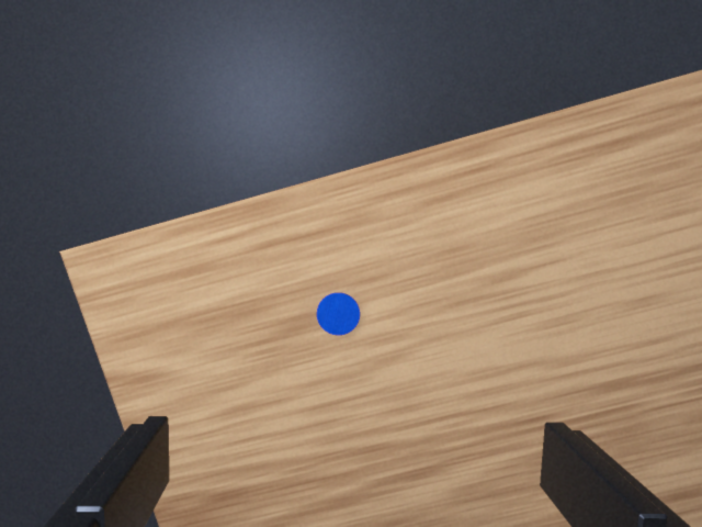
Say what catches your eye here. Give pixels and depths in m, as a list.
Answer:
- coin (338,313): 0.277 m

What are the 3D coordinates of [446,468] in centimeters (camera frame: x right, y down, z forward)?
(5.7, 12.2, 29.5)

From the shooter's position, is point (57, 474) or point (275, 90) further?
point (57, 474)

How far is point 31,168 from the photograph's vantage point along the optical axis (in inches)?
33.41

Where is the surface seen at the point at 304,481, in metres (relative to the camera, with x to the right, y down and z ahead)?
(-0.028, 0.132, 0.295)

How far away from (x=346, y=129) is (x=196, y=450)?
66.4 cm

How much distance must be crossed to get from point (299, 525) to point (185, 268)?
172 millimetres

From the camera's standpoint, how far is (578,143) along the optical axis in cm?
26.7

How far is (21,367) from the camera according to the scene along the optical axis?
90.6 centimetres

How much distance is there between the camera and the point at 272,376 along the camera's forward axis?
284mm

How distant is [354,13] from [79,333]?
75.9 cm

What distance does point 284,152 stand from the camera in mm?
854

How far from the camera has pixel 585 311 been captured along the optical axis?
28.2 cm

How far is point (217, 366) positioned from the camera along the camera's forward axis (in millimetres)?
282

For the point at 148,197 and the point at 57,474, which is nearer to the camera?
the point at 148,197

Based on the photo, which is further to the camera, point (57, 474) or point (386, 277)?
point (57, 474)

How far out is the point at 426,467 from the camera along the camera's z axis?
0.295m

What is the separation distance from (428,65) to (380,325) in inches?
26.72
